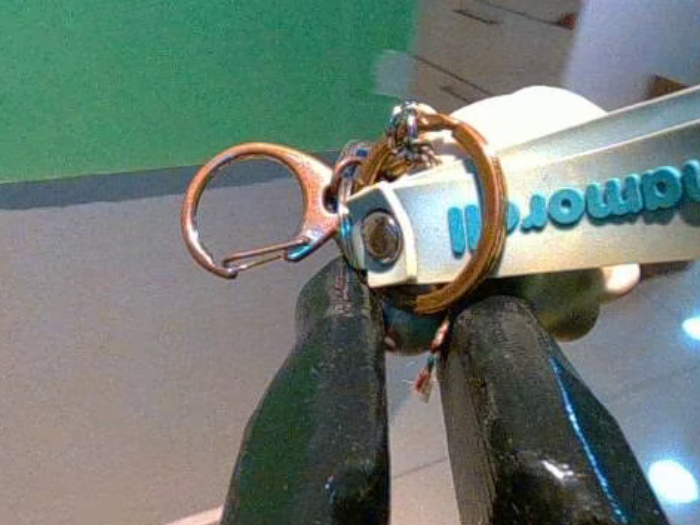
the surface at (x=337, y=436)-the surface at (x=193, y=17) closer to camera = The surface at (x=337, y=436).
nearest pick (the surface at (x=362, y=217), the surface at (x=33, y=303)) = The surface at (x=362, y=217).
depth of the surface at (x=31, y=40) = 16.6 inches.
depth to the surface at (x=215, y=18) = 18.3 inches.
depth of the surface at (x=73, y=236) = 20.5 inches.
